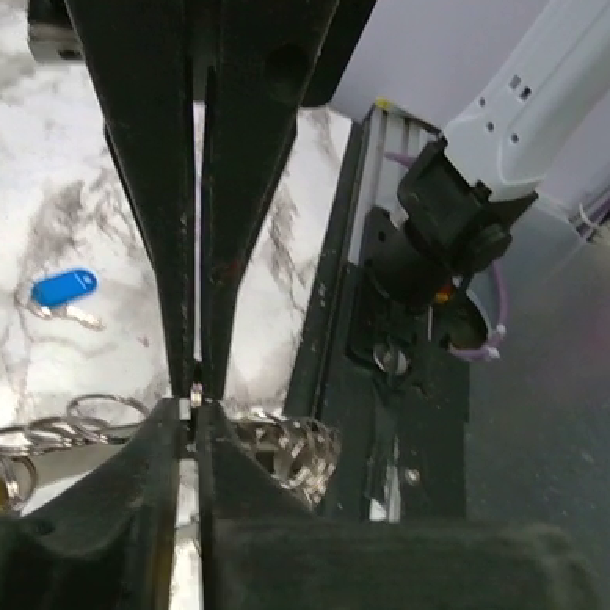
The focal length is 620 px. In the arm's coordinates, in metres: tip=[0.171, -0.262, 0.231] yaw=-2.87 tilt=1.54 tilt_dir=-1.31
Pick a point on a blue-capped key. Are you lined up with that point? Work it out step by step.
Blue-capped key: at (57, 290)
Spot straight below the gripper: (189, 415)
Offset right in the picture ≈ -0.035 m
Offset up in the picture ≈ 0.205 m
Picture right, in the arm's axes = (cos(yaw), sin(yaw)) = (cos(-2.87), sin(-2.87)) = (-0.963, -0.268)
Picture up, in the arm's axes = (-sin(yaw), cos(yaw)) = (0.268, -0.963)
Move = offset right × picture right + offset up × picture up = -0.035 × (-0.963, -0.268) + 0.205 × (0.268, -0.963) = (0.089, -0.188) m
Target = tip + move = (0.171, -0.262) + (0.089, -0.188) = (0.260, -0.450) m
Length of the move = √(0.089² + (-0.188)²) = 0.208 m
Lined up (within 0.02 m)? 0.208 ≥ 0.02, so no
